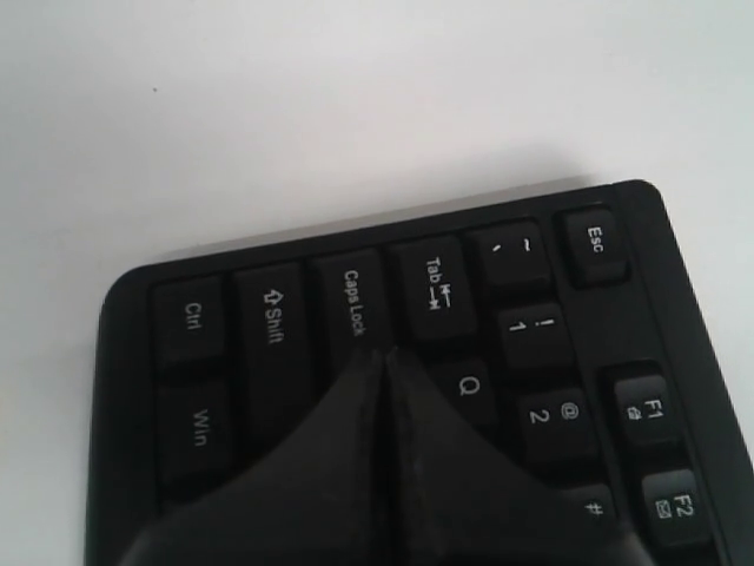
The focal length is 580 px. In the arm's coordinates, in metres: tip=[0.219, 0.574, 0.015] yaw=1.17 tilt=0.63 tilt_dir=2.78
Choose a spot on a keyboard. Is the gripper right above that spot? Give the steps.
Keyboard: pixel (546, 311)
Going straight down, the gripper lands at: (383, 422)
Offset right in the image ≈ 0.036 m
Offset up in the image ≈ 0.024 m
Image right, in the arm's axes = (cos(yaw), sin(yaw)) = (cos(1.17), sin(1.17)) = (0.390, 0.921)
Image up, in the arm's axes = (-sin(yaw), cos(yaw)) = (-0.921, 0.390)
Move = offset right × image right + offset up × image up = 0.036 × (0.390, 0.921) + 0.024 × (-0.921, 0.390) = (-0.008, 0.043) m
New position = tip + move = (0.219, 0.574) + (-0.008, 0.043) = (0.211, 0.617) m
Distance to move = √((-0.008)² + 0.043²) = 0.044 m
Lined up (within 0.02 m)? 0.044 ≥ 0.02, so no
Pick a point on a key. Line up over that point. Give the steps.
Key: pixel (441, 313)
Going straight down, the gripper lands at: (383, 422)
Offset right in the image ≈ 0.013 m
Offset up in the image ≈ 0.024 m
Image right, in the arm's axes = (cos(yaw), sin(yaw)) = (cos(1.17), sin(1.17)) = (0.390, 0.921)
Image up, in the arm's axes = (-sin(yaw), cos(yaw)) = (-0.921, 0.390)
Move = offset right × image right + offset up × image up = 0.013 × (0.390, 0.921) + 0.024 × (-0.921, 0.390) = (-0.017, 0.021) m
New position = tip + move = (0.219, 0.574) + (-0.017, 0.021) = (0.202, 0.595) m
Distance to move = √((-0.017)² + 0.021²) = 0.027 m
Lined up already (within 0.02 m)? 0.027 ≥ 0.02, so no
